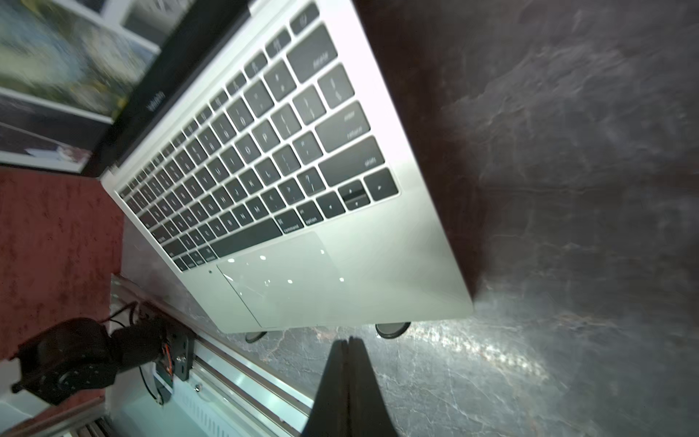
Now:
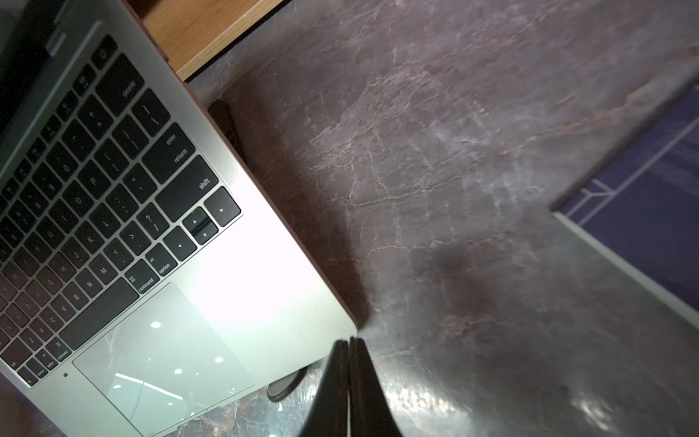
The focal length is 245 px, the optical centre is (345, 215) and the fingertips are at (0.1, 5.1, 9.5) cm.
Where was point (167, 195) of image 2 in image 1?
[331, 163]
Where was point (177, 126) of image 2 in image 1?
[358, 105]
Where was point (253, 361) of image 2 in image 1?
[364, 307]
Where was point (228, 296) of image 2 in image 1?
[361, 253]
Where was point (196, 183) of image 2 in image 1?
[362, 159]
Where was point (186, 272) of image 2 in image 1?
[329, 228]
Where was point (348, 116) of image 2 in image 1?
[495, 88]
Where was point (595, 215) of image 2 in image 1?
out of view
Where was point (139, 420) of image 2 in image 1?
[260, 317]
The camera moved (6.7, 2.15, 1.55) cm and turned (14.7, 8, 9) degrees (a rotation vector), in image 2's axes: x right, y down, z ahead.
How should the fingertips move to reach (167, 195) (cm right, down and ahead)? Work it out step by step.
Match in image 1: (331, 163)
Lens distortion: small
Without the rotation = (331, 163) rotated by (-14.7, -8, -9) degrees = (294, 232)
Shift in x = 294 - 167 = 127 px
Pixels from centre = 294 - 345 = -51 px
Depth = (focal length * move right - pixels from centre * move ahead) / shift = (245 * 6.7 - (-51) * 1.55) / 127 = (1641.5 - (-79.05)) / 127 = 1720.55 / 127 = 13.5 cm
Right of the camera = (x - centre x) * depth / focal length = (167 - 345) * 13.5 / 245 = -9.8 cm
Down from the camera = (y - centre y) * depth / focal length = (195 - 215) * 13.5 / 245 = -1.1 cm
From the fingertips = (right, down, depth) - fingertips = (-9.8, -1.1, 13.5) - (0.1, 5.1, 9.5) = (-9.9, -6.2, 4.0) cm
Would closing now pinch that exact spot? no
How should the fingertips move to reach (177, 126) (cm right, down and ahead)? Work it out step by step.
Match in image 1: (358, 105)
Lens distortion: small
Without the rotation = (358, 105) rotated by (-14.7, -8, -9) degrees = (313, 175)
Shift in x = 313 - 177 = 136 px
Pixels from centre = 313 - 345 = -32 px
Depth = (focal length * move right - pixels from centre * move ahead) / shift = (245 * 6.7 - (-32) * 1.55) / 136 = (1641.5 - (-49.6)) / 136 = 1691.1 / 136 = 12.4 cm
Right of the camera ≈ -8.5 cm
Down from the camera ≈ -4.2 cm
From the fingertips = (right, down, depth) - fingertips = (-8.5, -4.2, 12.4) - (0.1, 5.1, 9.5) = (-8.6, -9.3, 2.9) cm
Would closing now pinch that exact spot? no
